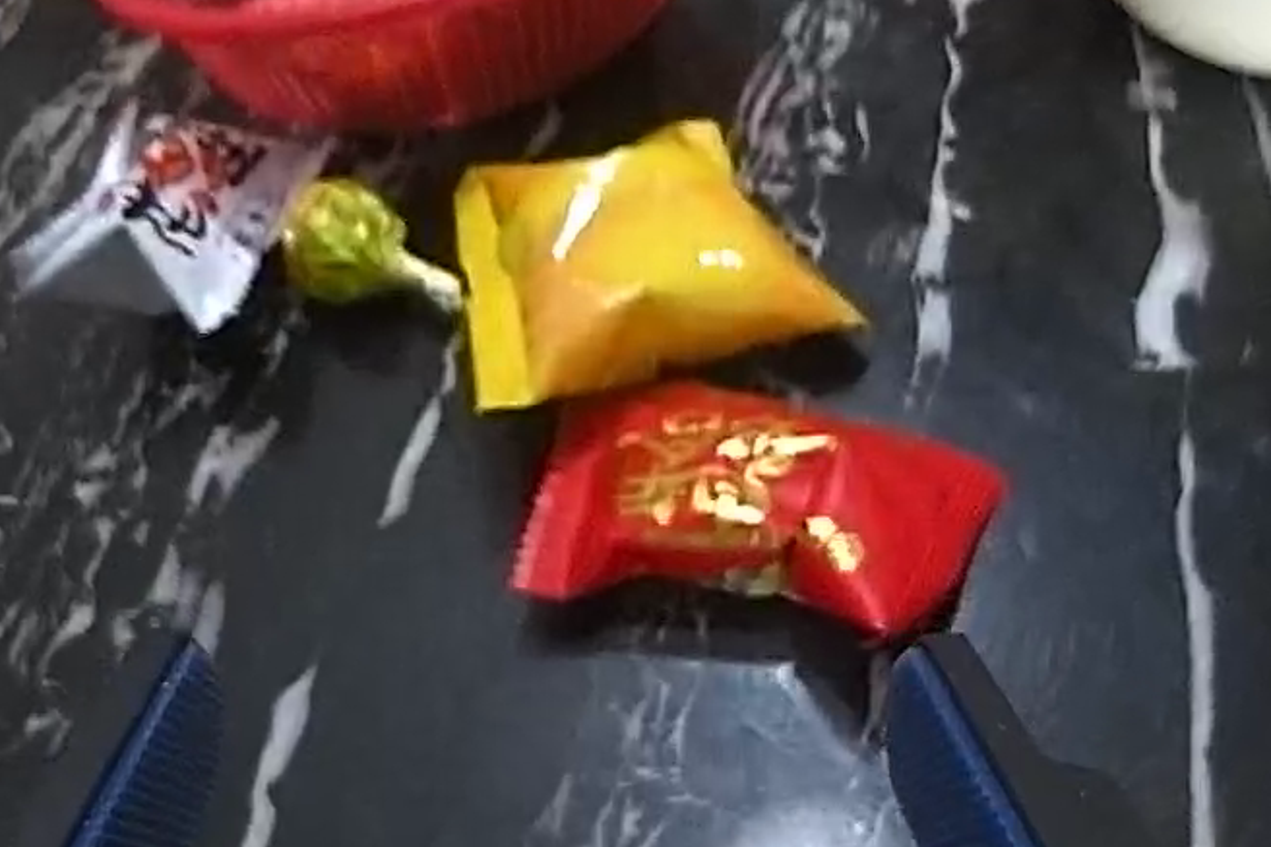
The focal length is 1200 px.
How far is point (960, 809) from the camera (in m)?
0.093
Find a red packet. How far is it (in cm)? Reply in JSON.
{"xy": [756, 504], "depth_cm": 18.9}
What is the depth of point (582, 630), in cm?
20.5
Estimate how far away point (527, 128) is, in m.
0.302
